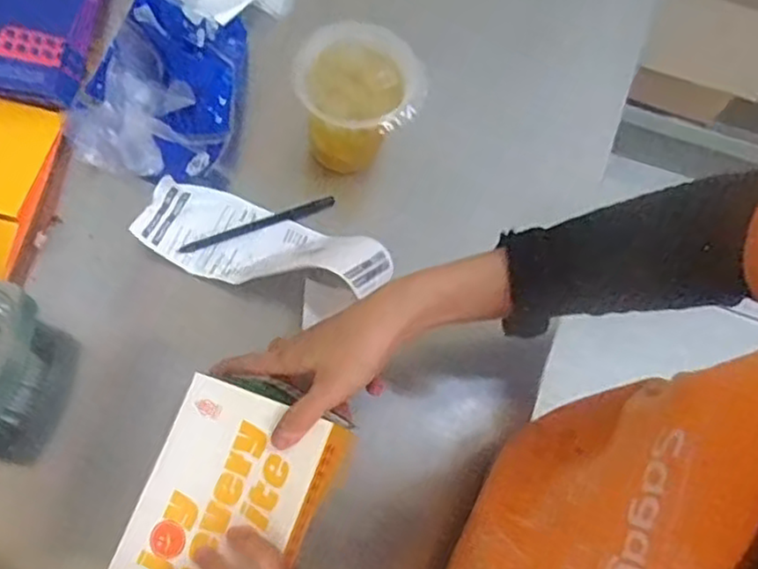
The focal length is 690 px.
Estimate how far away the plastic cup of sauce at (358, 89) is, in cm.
53.9
